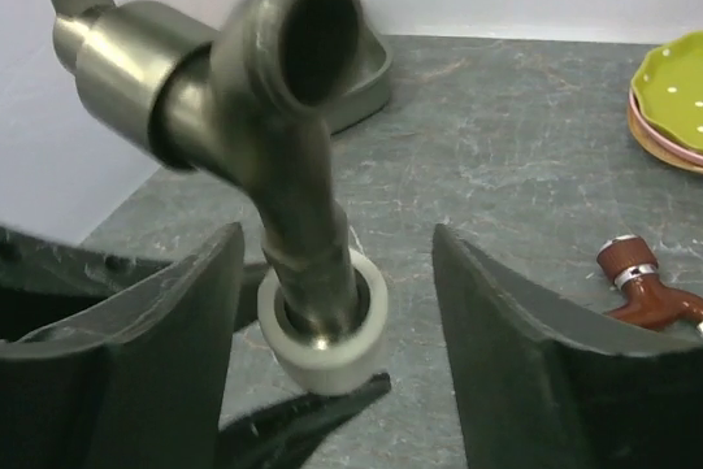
Query: Which of the two gets the larger horizontal pixel coordinate, the reddish-brown tap located at [654, 307] or the dark grey crank-shaped tap located at [226, 103]?
Result: the reddish-brown tap
Query: Which direction, left or right as seen in the image, should the reddish-brown tap located at [654, 307] be nudged to get it closer to the dark grey crank-shaped tap located at [226, 103]?
Result: left
Query: If a photographer sorted just the reddish-brown tap located at [654, 307] and the dark grey crank-shaped tap located at [226, 103] into near and far layers, would the dark grey crank-shaped tap located at [226, 103] go in the foreground or the background?
Result: the foreground
Query: Assuming identical actual sizes, which would cover more pixels: the dark grey crank-shaped tap located at [226, 103] or the reddish-brown tap located at [654, 307]?
Result: the dark grey crank-shaped tap
